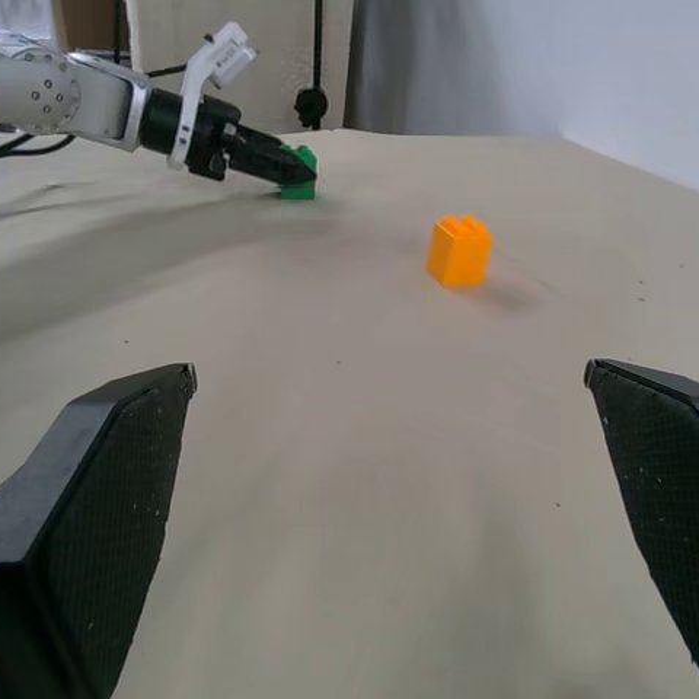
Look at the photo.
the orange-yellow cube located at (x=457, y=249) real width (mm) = 43
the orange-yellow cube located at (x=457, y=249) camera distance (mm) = 397
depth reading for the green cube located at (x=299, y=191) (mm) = 522
